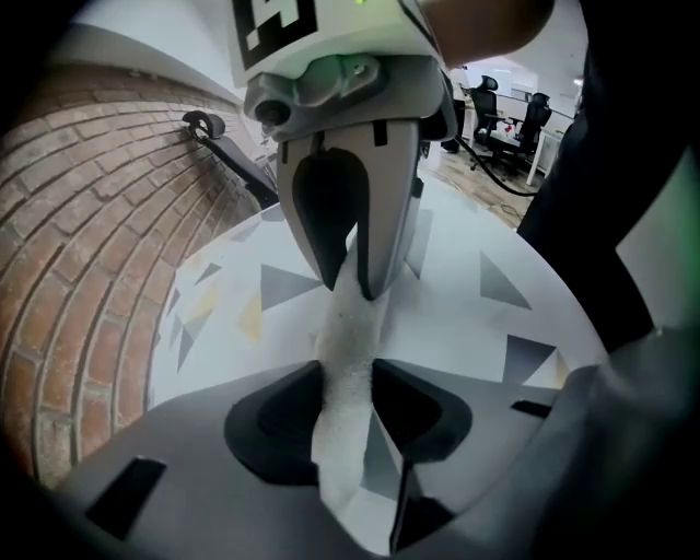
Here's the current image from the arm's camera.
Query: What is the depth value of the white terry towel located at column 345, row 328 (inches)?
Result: 4.1 in.
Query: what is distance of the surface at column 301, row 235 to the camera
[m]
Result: 0.116 m.
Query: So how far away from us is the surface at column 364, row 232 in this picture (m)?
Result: 0.085 m.
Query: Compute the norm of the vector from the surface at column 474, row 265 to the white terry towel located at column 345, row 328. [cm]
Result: 15.0 cm.
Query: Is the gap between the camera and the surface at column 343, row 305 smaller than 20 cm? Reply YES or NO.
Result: YES.
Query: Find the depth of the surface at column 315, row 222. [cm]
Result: 11.1 cm.
